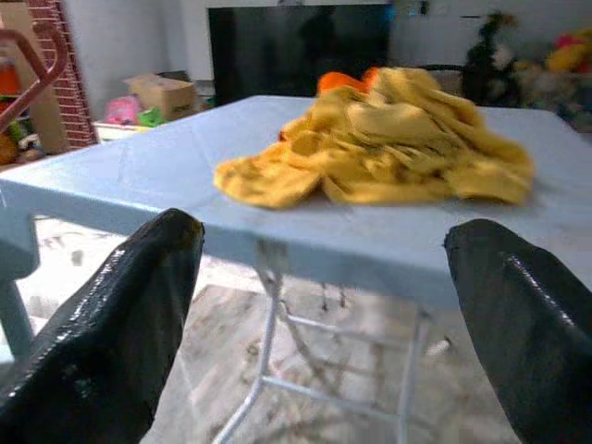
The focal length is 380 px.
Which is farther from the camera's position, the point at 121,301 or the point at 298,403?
the point at 298,403

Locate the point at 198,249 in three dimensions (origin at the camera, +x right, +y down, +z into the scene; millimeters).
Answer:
(-25, 8, 97)

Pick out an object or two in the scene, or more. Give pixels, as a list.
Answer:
- dark screen [296, 46]

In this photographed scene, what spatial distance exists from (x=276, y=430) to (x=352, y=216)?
78.5 cm

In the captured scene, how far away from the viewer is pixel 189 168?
0.487 metres

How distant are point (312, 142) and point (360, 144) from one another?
60mm

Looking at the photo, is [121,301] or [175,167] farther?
[175,167]

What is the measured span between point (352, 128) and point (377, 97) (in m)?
0.047

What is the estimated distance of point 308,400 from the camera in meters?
1.013

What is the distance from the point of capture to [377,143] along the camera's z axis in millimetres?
423

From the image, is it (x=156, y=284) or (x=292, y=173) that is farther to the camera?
(x=292, y=173)

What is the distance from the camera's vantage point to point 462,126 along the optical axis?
420 millimetres

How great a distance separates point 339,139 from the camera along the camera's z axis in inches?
17.46

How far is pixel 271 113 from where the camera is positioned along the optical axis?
2.712 feet

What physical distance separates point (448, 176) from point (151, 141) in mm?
458

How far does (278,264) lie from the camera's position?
341 millimetres

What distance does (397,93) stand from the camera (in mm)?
439

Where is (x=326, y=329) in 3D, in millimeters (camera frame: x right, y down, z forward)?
(103, 371, 1244)
